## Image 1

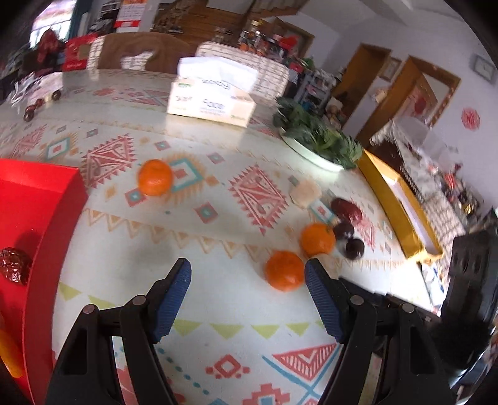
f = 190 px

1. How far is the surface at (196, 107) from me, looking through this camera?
Approx. 26.3 cm
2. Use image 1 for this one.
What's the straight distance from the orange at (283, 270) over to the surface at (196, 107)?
Approx. 26.3 cm
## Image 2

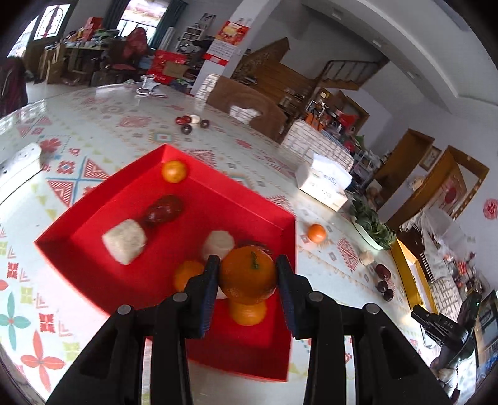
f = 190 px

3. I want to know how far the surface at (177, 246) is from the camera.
Approx. 19.3 cm
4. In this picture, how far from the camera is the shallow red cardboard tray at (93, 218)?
Approx. 15.6 cm
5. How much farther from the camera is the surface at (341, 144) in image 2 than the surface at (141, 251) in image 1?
246.5 cm
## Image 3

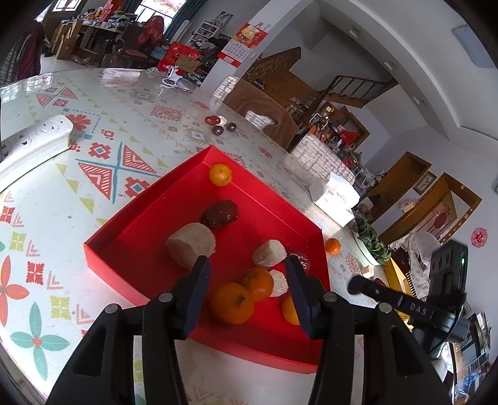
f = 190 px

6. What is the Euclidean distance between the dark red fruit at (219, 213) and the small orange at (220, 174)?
Approx. 7.5 cm
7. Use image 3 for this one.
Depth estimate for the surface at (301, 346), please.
Approx. 16.6 cm
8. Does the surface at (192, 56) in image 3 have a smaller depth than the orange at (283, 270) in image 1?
No
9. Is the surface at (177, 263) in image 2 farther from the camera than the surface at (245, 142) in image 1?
No
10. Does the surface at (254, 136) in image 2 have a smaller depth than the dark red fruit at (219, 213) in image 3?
No
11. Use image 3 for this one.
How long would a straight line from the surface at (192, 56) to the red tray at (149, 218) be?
Approx. 282.2 cm
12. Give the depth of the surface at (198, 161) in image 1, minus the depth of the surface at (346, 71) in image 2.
-313.4 cm
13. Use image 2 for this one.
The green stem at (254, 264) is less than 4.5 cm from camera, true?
No
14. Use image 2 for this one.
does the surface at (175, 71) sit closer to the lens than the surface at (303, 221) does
No
